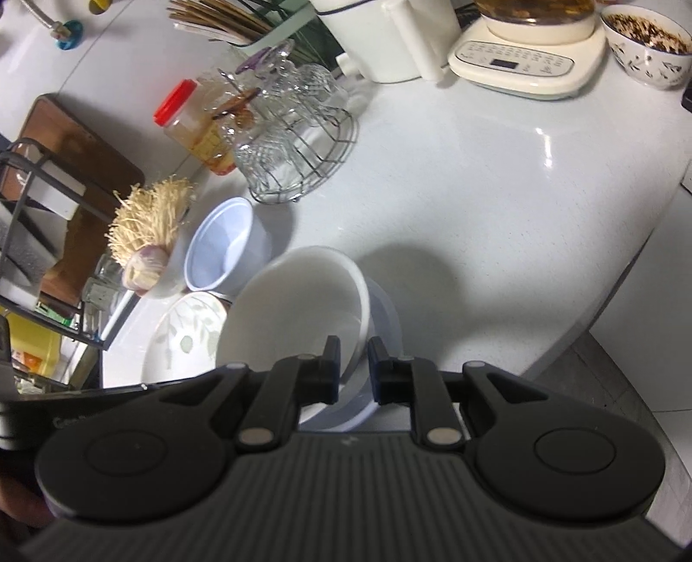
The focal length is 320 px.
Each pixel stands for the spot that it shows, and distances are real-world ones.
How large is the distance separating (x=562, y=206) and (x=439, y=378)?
0.661 ft

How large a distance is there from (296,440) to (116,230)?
18.07 inches

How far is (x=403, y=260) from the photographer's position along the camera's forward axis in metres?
0.26

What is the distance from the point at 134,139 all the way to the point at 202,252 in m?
0.31

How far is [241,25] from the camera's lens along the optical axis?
357 mm

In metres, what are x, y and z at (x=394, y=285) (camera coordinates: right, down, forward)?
(0.036, 0.016, 0.254)

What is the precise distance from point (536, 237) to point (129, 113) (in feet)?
2.03

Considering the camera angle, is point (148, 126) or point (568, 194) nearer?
point (568, 194)

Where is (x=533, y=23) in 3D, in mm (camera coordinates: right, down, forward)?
(190, -250, 218)

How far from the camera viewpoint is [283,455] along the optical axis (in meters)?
0.05

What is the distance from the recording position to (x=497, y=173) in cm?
24.9

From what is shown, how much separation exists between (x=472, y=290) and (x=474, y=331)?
0.100 feet

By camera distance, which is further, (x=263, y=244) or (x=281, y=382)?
(x=263, y=244)

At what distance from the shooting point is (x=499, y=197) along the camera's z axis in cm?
23.9

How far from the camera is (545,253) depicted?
20.1 cm

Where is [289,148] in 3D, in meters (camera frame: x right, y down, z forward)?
(-0.063, -0.124, 0.319)

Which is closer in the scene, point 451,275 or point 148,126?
point 451,275

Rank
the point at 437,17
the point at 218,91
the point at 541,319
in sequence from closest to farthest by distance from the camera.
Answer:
1. the point at 541,319
2. the point at 437,17
3. the point at 218,91

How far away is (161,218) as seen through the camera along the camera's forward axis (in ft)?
1.16

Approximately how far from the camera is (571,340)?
0.574 feet

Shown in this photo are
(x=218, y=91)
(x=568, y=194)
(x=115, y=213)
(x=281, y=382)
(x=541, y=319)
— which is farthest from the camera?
(x=115, y=213)

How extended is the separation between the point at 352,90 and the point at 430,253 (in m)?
0.30

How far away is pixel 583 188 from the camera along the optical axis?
0.661 ft
